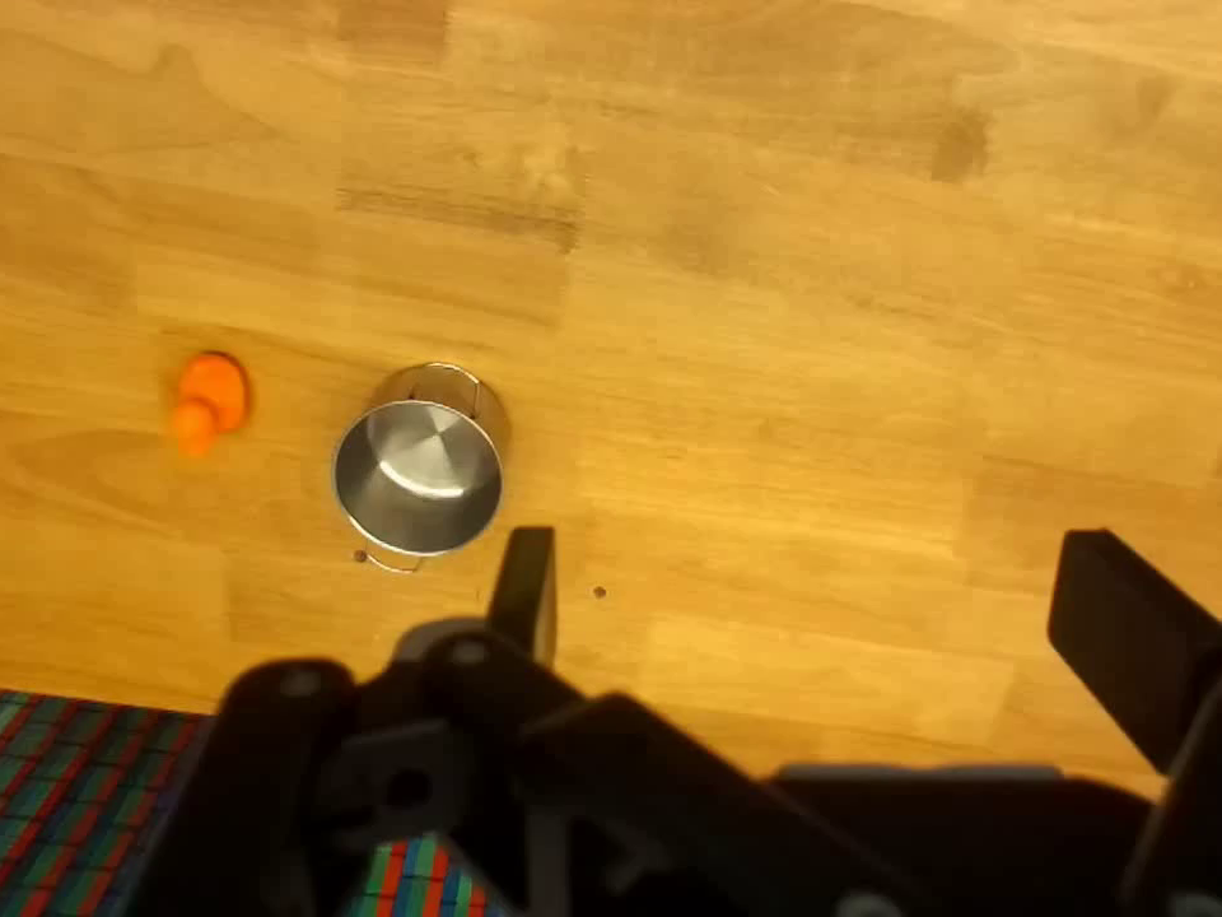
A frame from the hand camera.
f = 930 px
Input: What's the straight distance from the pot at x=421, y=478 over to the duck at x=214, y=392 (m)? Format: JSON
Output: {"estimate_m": 0.128}
